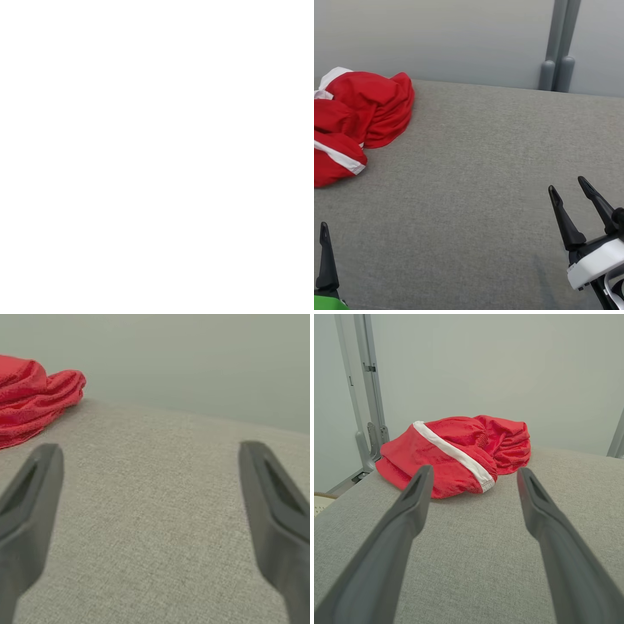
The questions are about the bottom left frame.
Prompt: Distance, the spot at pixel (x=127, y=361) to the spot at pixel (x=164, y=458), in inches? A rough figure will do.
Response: 19

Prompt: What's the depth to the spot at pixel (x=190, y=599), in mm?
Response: 268

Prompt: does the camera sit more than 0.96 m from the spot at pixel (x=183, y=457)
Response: no

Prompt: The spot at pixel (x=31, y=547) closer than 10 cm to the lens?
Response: yes

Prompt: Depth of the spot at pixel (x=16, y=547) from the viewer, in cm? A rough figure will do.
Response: 8

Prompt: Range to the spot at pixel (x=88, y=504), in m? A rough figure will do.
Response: 0.35

